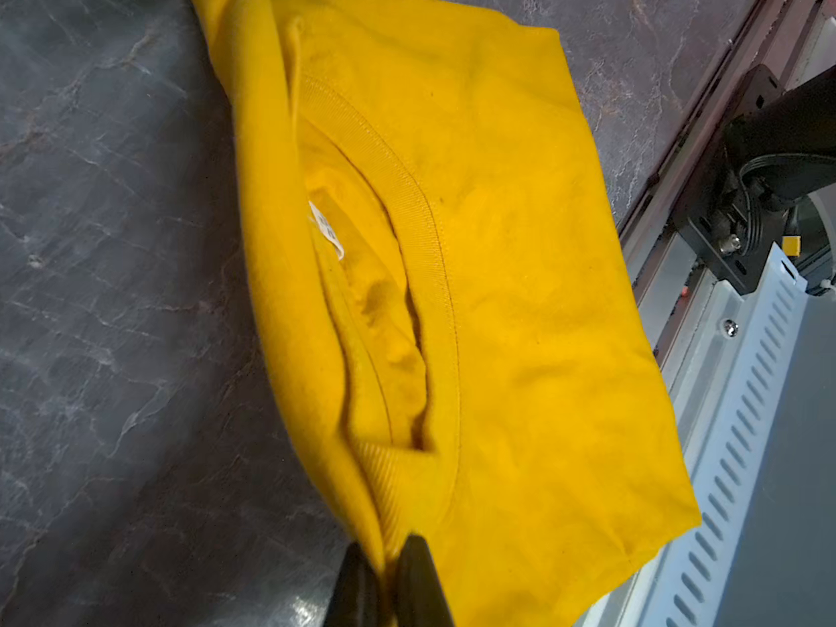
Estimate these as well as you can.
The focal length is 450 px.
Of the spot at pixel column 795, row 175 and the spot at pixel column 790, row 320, the spot at pixel column 795, row 175 is higher.
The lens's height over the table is 17.7cm.
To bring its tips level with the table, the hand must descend 7.9cm.
